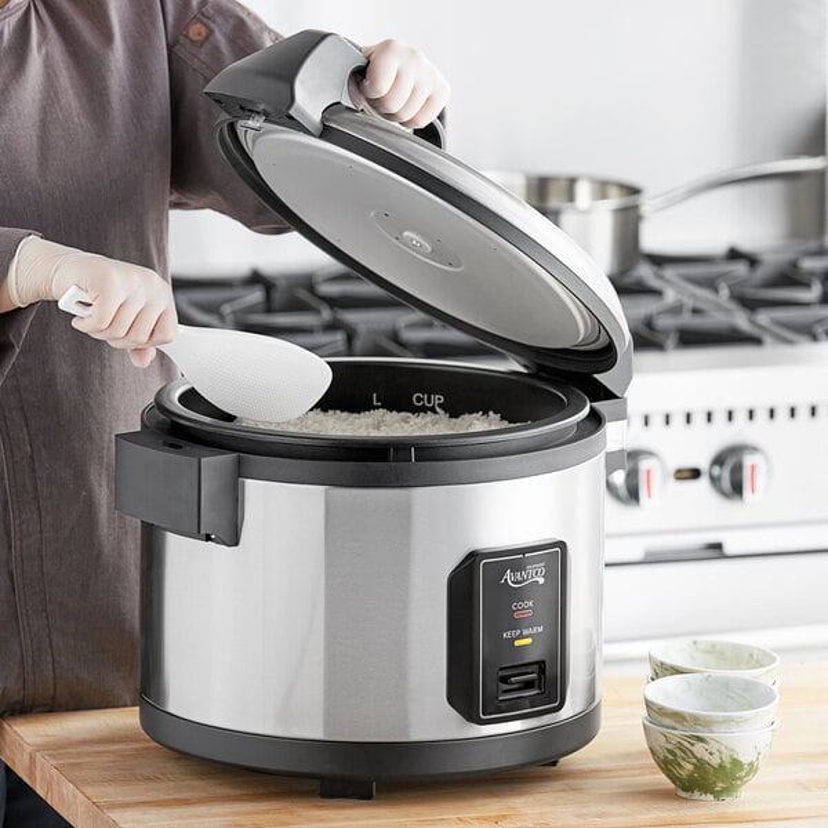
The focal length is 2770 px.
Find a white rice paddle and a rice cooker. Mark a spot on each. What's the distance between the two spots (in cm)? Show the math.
White rice paddle: at (238, 369), depth ≈ 224.0 cm
Rice cooker: at (409, 523), depth ≈ 207.8 cm
Offset in the image plane ≈ 18.2 cm
Depth offset = 224.0 - 207.8 = 16.2 cm
Straight-line distance = √(offset in the image plane² + depth offset²) = √(18.2² + 16.2²) = 24.4 cm
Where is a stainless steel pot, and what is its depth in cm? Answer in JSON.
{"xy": [625, 203], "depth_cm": 356.6}
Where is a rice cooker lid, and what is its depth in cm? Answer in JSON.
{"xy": [417, 214], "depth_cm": 219.6}
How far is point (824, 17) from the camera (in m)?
4.040
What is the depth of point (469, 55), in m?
3.883
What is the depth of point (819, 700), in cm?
233.6
